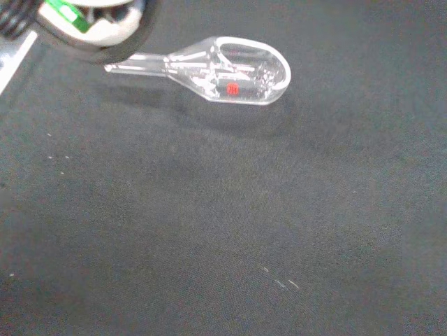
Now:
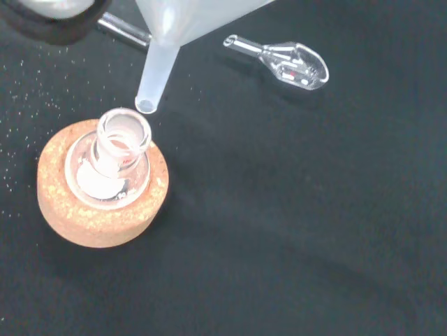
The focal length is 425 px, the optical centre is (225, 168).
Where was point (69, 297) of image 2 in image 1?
out of view
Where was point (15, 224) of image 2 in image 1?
out of view
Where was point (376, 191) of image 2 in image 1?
[405, 262]
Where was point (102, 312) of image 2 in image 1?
out of view
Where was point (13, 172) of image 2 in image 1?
out of view
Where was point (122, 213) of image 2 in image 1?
out of view
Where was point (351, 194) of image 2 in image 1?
[355, 282]
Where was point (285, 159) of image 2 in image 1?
[220, 242]
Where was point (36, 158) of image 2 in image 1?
out of view
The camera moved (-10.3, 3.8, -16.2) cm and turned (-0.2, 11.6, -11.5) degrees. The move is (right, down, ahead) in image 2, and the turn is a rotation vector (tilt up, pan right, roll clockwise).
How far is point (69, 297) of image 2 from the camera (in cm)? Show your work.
Match in image 1: out of view, so can't triangulate
Depth ≈ 25.5 cm
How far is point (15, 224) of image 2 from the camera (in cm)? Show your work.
Match in image 1: out of view, so can't triangulate
Depth ≈ 26.3 cm
